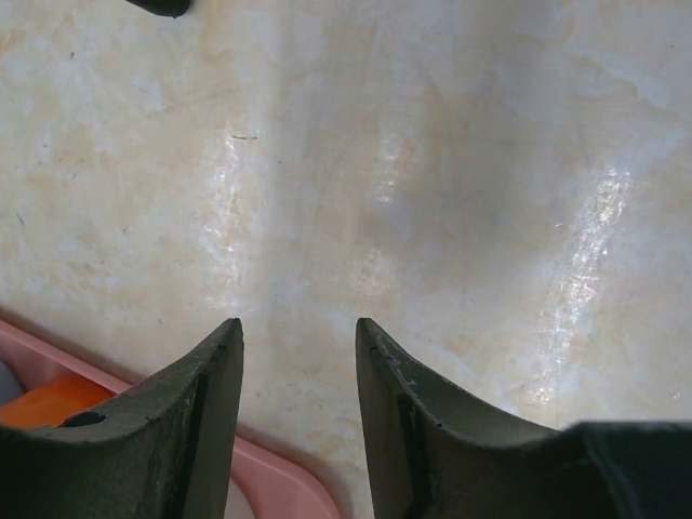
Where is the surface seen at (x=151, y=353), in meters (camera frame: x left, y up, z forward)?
(0.115, -0.055, 0.268)

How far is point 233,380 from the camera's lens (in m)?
0.117

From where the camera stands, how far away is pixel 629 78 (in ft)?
0.514

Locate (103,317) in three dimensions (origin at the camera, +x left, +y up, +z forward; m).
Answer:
(0.148, -0.035, 0.273)

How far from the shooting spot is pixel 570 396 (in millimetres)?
194

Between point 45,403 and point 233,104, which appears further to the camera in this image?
point 45,403

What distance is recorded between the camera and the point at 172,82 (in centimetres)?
21.0

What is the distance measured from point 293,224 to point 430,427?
0.153 m

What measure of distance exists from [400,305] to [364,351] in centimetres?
8.3

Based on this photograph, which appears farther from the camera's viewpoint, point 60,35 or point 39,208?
point 39,208

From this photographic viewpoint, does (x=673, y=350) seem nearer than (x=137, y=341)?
Yes

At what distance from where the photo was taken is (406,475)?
7.7cm

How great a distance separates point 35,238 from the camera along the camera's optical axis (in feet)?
0.895

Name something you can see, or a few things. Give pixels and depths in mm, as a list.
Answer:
- orange cup (48, 399): 263 mm

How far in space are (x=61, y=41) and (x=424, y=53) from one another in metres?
0.182

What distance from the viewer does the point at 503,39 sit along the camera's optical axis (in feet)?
0.540

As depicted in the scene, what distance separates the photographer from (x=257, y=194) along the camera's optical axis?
21.3 centimetres

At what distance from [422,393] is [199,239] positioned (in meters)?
0.172
